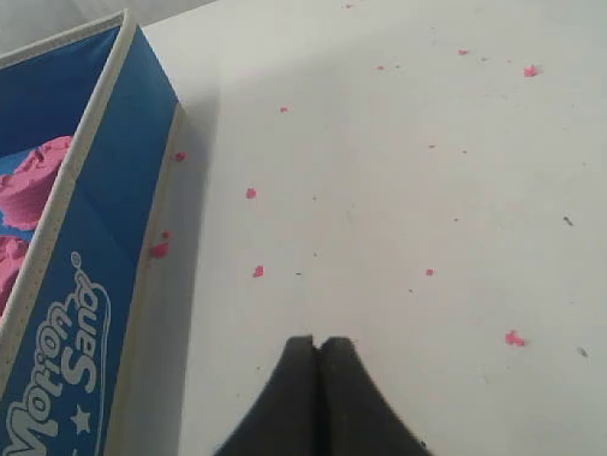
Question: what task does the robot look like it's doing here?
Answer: playing with or tidying up play sand

Question: Distance, point (x=263, y=375) to the blue Motion Sand box @ (x=73, y=323) (centimetres)? Format: JSON
Answer: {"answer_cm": 9.0}

Question: Please determine how far apart point (x=374, y=323) and point (x=423, y=292) are. I need it in centimetres. Format: JSON
Answer: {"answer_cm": 2.9}

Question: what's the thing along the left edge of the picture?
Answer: a blue box with pink sand in it

Question: Figure out whether point (x=579, y=350) or point (x=263, y=375) is nearer the camera. Format: JSON
Answer: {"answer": "point (x=579, y=350)"}

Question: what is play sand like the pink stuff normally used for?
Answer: It's normally used by kids for molding and shaping things.

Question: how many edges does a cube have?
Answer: A cube has 12 edges.

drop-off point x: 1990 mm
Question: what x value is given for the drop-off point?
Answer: The drop-off point's x is 1990 mm.

